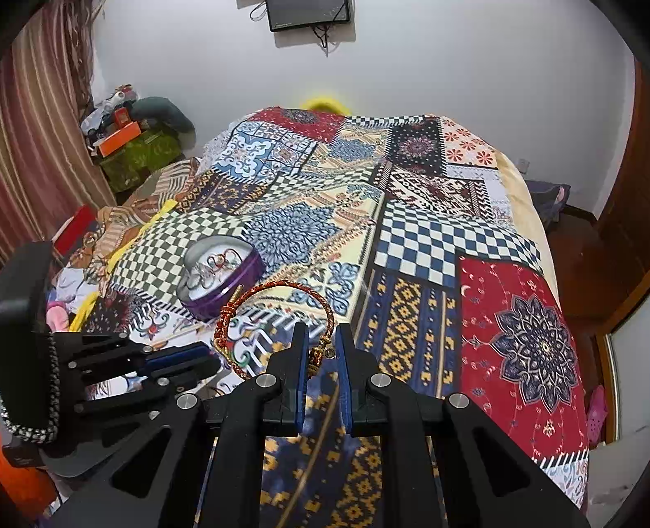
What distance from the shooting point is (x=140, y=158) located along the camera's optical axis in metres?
1.130

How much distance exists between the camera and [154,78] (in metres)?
1.061

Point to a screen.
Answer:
(308, 12)

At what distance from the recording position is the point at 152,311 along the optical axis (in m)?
0.260

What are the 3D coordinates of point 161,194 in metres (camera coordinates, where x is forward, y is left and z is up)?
(0.842, 0.653, 0.282)

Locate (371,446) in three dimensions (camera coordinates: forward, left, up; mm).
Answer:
(123, -29, -110)

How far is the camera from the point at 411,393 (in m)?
0.070

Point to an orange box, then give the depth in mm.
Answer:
(119,138), 955 mm

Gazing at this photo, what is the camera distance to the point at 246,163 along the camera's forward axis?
1.674 feet

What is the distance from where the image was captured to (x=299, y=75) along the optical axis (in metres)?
1.064

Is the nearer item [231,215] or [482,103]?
[231,215]

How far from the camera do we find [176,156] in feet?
4.693

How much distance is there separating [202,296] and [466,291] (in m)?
0.252

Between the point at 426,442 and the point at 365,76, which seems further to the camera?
the point at 365,76

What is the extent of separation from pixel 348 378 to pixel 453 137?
0.646 m

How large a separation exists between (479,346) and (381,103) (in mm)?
1310

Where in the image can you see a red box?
(74,226)

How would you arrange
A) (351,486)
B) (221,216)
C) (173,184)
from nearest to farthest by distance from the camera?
(351,486) < (221,216) < (173,184)

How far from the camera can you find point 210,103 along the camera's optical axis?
122.4 centimetres

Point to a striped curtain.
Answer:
(41, 132)

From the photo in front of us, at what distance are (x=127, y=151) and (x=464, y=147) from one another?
5.284ft
